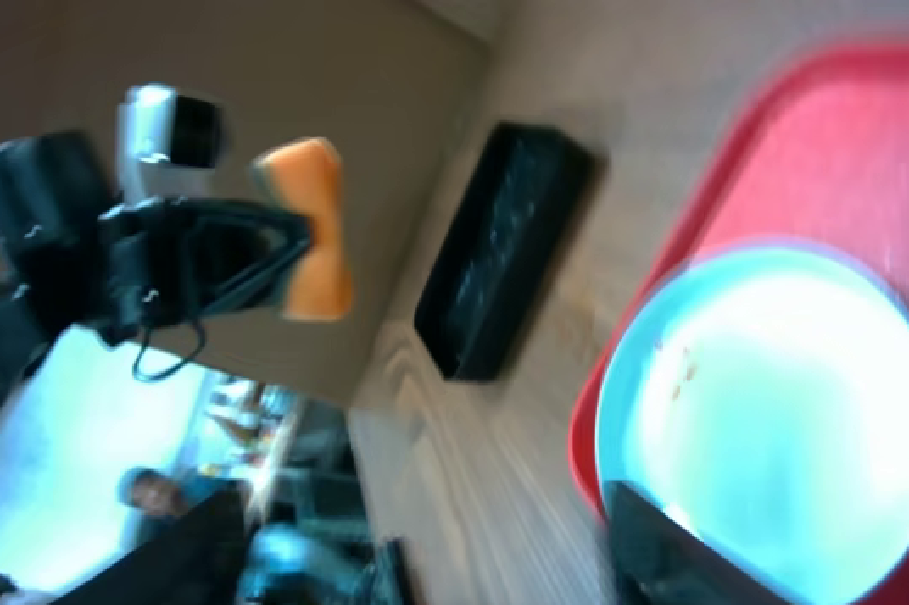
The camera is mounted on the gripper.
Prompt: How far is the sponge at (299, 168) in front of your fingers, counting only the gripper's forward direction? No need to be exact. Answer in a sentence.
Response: Counting only the direction the gripper points, the sponge at (299, 168) is ahead of the jaw tips by 22 cm.

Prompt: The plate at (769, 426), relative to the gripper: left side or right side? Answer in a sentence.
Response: Horizontally, the plate at (769, 426) is offset from the gripper to the right.

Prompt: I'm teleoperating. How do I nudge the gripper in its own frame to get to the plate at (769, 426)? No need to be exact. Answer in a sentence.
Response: In gripper coordinates, the offset from the fingertips to the plate at (769, 426) is 17 cm right, 10 cm down and 15 cm forward.

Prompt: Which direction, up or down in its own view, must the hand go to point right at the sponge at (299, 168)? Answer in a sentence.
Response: For the jaws to point directly at the sponge at (299, 168), the camera frame direction is up.

